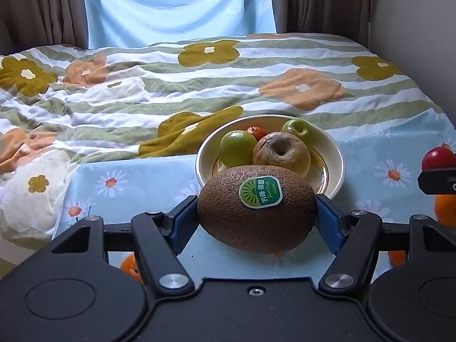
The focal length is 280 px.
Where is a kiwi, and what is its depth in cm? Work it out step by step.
Pixel: (257, 208)
Edges: (197, 205), (315, 212)
Size in pixels = √((315 - 197)² + (212 - 205)²) = 118 px
Actual size ≈ 5.7 cm
Depth = focal length × actual size / size in pixels = 280 × 5.7 / 118 = 13.5 cm
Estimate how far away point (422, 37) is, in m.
1.00
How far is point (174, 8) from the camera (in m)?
1.41
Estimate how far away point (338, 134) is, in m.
0.73
